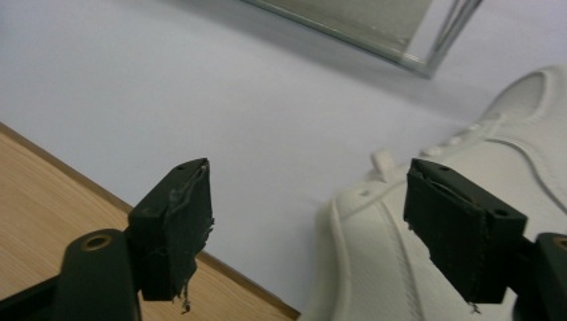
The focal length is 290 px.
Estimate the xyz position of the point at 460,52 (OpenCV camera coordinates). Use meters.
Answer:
(0.181, -0.109, 0.295)

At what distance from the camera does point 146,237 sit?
0.065 meters

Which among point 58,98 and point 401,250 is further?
point 58,98

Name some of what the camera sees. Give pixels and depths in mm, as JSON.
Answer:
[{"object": "white sneaker", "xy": [376, 253], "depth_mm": 118}]

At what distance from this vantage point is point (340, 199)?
0.140 metres

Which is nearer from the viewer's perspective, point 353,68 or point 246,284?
point 246,284

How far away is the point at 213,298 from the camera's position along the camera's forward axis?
187mm

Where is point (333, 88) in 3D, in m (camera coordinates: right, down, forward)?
(0.047, -0.065, 0.267)

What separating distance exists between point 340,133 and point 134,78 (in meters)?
0.194

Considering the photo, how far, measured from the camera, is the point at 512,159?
5.10 inches

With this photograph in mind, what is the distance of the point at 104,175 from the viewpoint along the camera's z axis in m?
0.221

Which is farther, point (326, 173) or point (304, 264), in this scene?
point (326, 173)

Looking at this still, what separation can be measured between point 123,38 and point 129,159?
0.469 ft

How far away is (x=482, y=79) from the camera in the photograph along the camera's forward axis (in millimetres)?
278

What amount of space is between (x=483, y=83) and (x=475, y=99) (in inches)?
0.96

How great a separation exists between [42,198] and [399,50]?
0.340m

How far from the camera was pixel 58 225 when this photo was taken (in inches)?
8.47

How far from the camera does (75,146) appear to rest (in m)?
0.232
